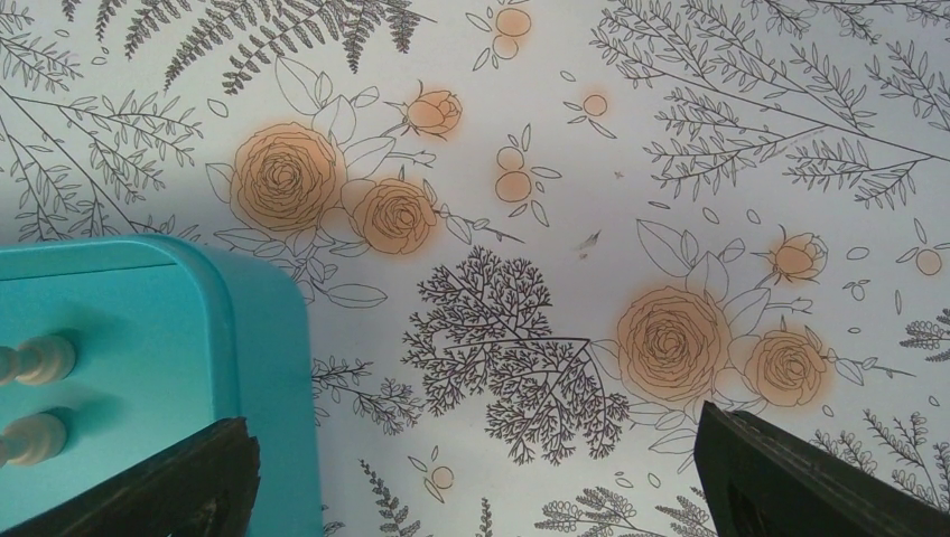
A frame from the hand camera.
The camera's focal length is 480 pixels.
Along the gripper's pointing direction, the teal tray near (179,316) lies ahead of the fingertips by 65 millimeters.
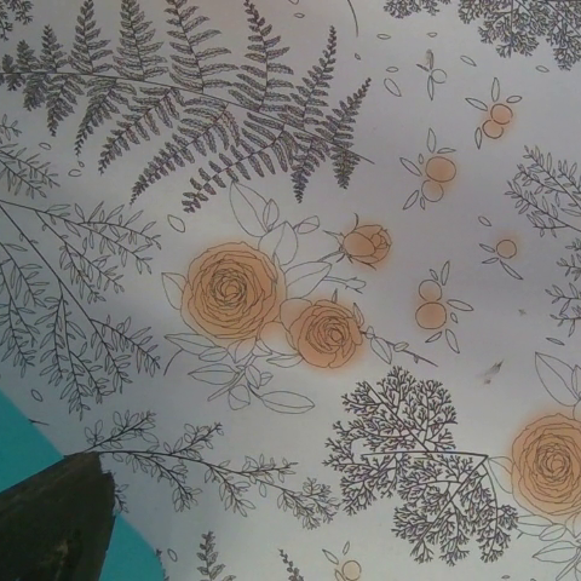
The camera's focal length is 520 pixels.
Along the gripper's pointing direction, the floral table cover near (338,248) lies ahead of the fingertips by 127 millimeters.
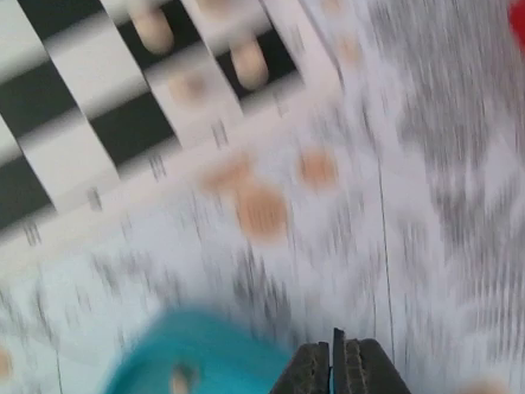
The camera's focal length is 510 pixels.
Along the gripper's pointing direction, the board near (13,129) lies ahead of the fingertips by 175 millimeters.
